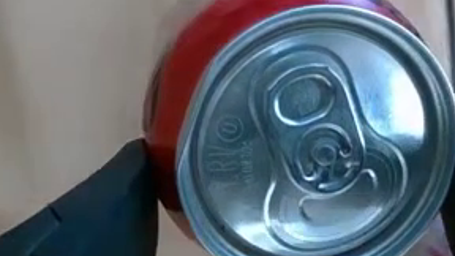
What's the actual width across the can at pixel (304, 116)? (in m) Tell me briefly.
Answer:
0.058 meters, roughly.
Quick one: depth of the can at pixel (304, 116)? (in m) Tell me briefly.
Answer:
Approximately 0.089 meters.
